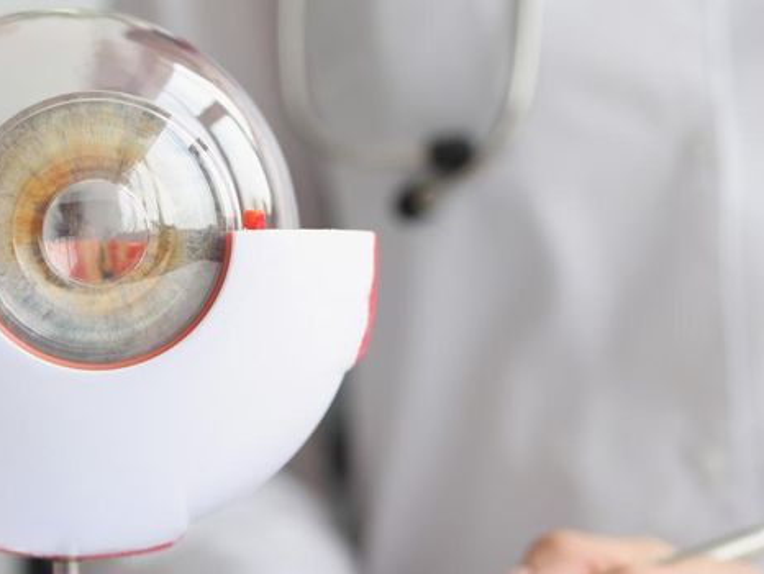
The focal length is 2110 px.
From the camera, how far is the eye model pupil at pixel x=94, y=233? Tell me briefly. 529 millimetres or so.
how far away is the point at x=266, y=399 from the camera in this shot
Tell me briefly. Somewhere near 541 millimetres.
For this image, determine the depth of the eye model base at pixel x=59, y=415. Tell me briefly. 527 millimetres or so.
